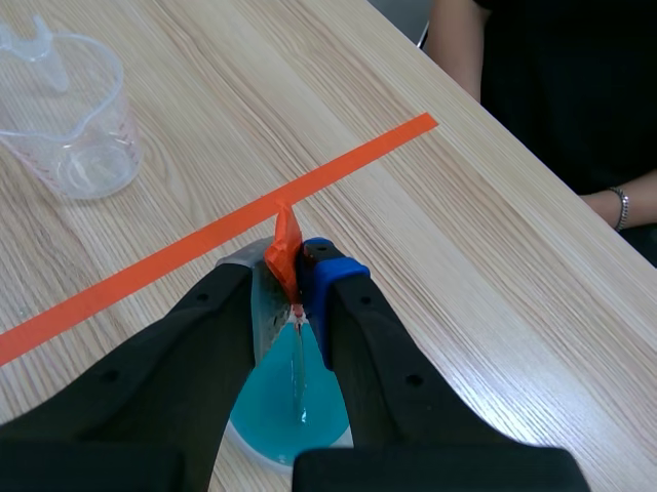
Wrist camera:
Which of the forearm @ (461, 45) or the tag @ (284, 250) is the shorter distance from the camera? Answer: the tag
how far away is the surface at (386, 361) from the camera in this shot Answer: about 70 mm
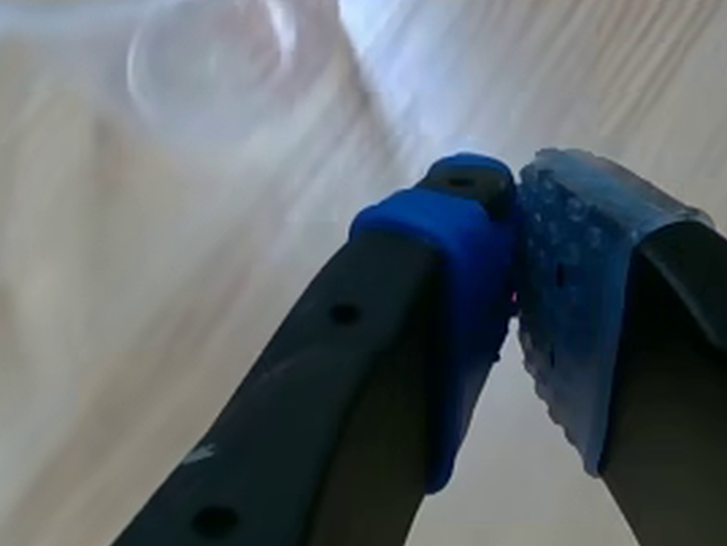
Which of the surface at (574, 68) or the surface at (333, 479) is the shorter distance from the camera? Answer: the surface at (333, 479)
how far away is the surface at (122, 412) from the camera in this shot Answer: about 269 mm
